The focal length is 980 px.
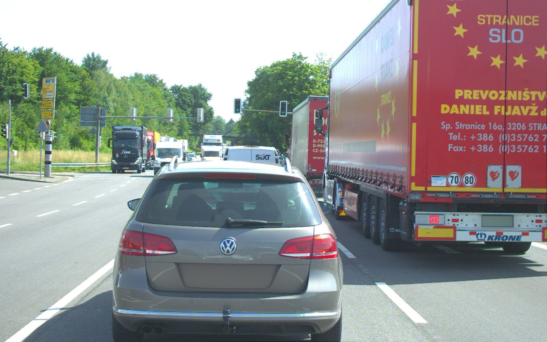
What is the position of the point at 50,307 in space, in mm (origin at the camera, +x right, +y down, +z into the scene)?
(-2208, 1388, 9754)

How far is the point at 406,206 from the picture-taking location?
15338mm

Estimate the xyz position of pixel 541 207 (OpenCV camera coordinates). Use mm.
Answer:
(3996, 589, 14474)

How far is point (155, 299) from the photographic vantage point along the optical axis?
6.55 metres

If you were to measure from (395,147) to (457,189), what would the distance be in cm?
219

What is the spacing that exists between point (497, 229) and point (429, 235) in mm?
967

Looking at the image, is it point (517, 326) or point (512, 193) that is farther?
point (512, 193)

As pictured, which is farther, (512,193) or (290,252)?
(512,193)

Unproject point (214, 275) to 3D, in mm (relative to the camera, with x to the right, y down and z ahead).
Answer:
(-392, 733, 6690)

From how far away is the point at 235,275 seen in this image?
22.0 ft

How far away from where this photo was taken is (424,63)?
42.2ft

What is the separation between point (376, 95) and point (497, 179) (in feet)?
16.4

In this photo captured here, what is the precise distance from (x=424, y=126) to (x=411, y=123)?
428mm

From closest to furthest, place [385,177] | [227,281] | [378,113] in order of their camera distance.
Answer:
1. [227,281]
2. [385,177]
3. [378,113]

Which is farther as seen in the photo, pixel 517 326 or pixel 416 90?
pixel 416 90

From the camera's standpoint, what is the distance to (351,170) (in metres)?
22.3

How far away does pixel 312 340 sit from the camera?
258 inches

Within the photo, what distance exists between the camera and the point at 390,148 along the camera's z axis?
15789 mm

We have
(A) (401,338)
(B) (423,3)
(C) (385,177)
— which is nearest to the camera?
(A) (401,338)

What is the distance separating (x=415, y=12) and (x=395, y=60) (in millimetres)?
1945

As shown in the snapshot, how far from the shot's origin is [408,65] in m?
14.0

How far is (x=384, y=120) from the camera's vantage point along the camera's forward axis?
1670 centimetres

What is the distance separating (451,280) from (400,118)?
3.20 m
